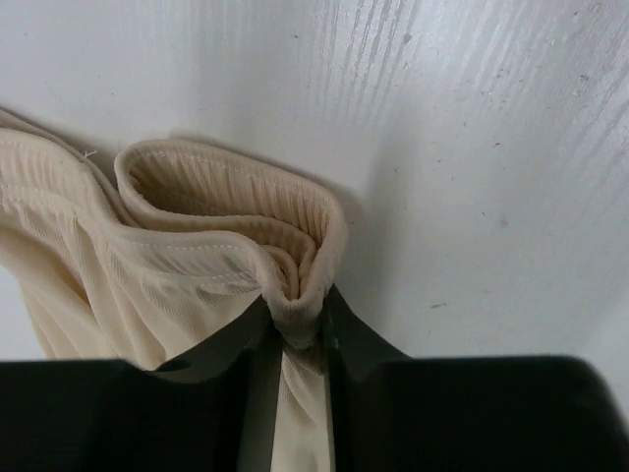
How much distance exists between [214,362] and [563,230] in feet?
0.330

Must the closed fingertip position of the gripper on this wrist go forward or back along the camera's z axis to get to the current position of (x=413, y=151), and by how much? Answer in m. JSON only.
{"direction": "back", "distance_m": 0.034}

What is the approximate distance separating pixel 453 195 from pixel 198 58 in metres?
0.092

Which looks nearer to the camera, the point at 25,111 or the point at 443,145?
the point at 443,145

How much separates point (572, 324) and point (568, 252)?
0.027 meters

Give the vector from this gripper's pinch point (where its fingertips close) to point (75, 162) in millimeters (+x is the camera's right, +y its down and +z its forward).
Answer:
(-89, -49, 1)

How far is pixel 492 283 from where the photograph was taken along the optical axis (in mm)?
126

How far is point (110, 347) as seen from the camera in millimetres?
199

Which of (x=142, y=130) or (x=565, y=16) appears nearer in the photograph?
(x=565, y=16)

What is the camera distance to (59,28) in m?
0.138

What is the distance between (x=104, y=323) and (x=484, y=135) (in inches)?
7.17

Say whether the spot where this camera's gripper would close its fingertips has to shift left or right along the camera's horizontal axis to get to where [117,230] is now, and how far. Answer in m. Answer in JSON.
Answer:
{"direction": "left", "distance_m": 0.069}

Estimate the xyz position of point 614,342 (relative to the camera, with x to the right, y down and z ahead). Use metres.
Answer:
(0.094, 0.033, 0.121)

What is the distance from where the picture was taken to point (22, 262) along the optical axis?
17.9cm

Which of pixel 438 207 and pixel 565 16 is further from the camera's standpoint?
pixel 438 207

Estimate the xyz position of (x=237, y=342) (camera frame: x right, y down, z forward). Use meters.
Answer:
(-0.018, 0.023, 0.087)

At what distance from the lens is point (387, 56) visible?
105 mm

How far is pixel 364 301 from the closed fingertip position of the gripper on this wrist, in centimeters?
2.4

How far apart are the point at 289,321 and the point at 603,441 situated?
0.311ft

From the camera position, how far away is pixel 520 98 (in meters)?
0.098

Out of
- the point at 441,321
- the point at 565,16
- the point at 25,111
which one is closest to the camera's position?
the point at 565,16

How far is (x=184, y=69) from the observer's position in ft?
0.420

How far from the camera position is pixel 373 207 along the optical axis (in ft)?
0.421

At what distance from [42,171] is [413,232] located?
149mm

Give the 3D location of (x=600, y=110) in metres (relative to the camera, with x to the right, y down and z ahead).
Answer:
(0.069, -0.031, 0.094)

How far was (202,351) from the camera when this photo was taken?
0.269ft

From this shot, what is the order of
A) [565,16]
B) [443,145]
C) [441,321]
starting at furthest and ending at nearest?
[441,321]
[443,145]
[565,16]
